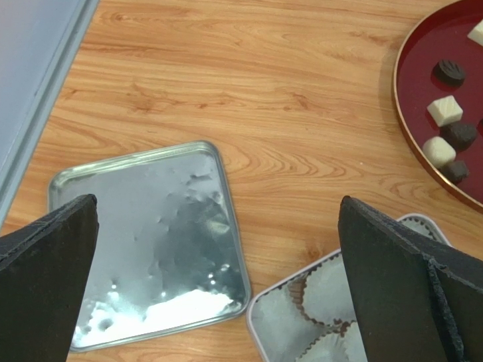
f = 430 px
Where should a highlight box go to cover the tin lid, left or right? Left.
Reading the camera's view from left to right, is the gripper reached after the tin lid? Yes.
